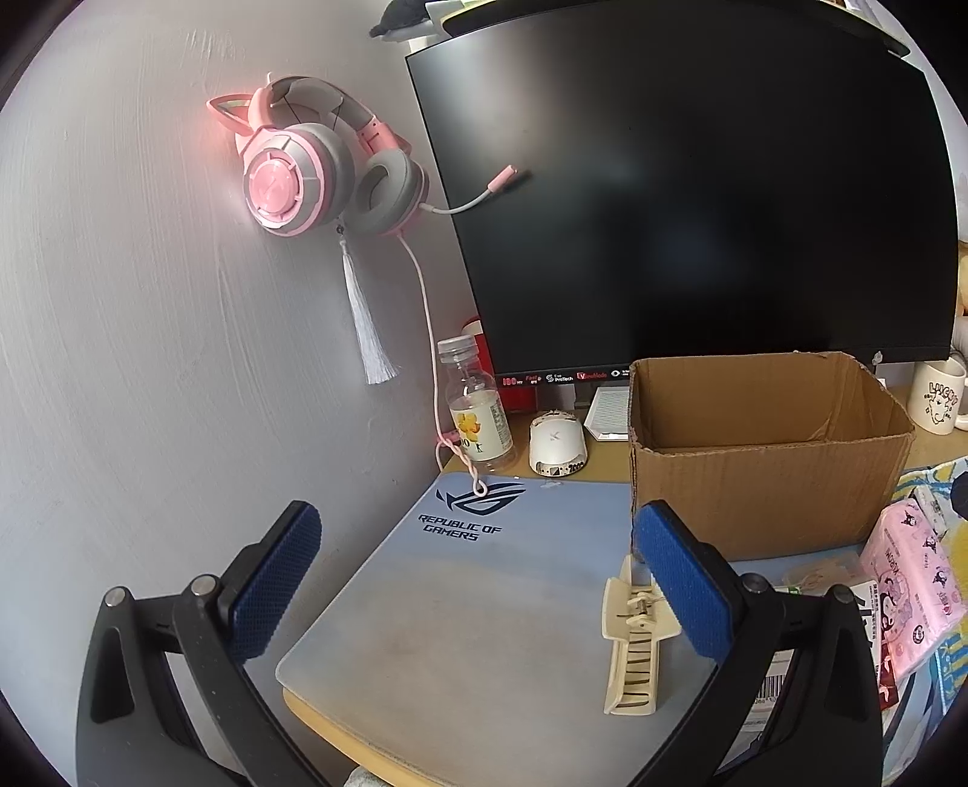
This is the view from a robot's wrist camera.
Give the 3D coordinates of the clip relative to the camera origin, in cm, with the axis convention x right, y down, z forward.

[8.1, 12.8, 15.2]

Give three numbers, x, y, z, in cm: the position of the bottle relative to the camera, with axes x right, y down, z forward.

[0.1, 1.6, 38.6]

